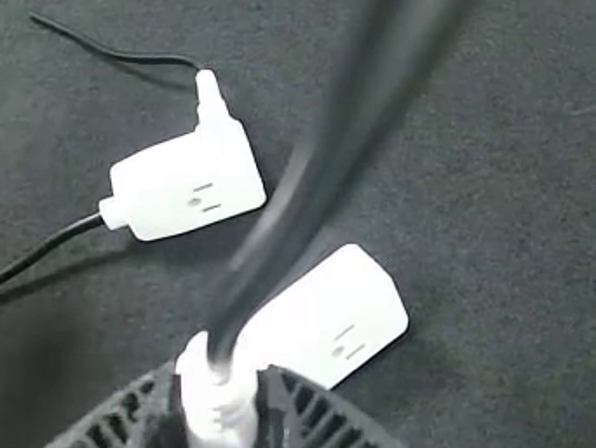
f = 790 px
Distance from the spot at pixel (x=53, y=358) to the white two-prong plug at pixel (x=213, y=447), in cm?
14.6 centimetres.
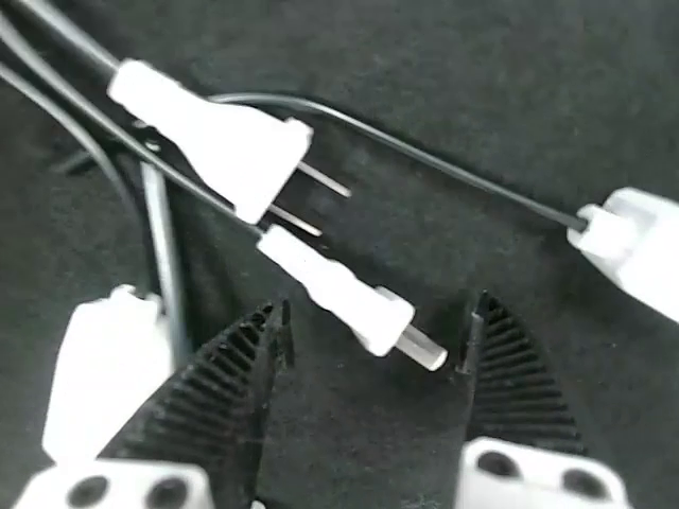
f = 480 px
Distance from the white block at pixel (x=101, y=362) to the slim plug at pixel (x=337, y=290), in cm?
6.3 centimetres.
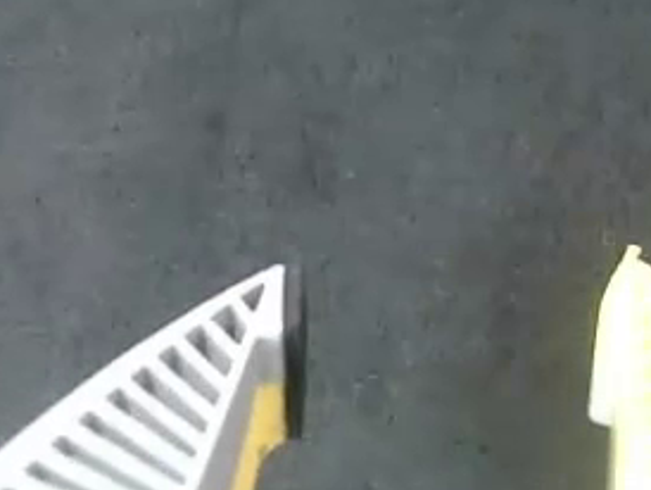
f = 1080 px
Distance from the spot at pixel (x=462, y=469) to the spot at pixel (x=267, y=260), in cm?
4.8 centimetres.
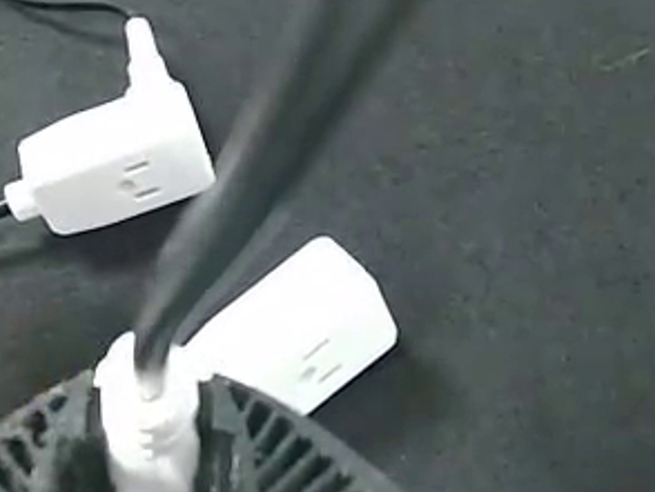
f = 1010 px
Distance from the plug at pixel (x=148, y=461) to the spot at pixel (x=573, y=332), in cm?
13.8 centimetres.
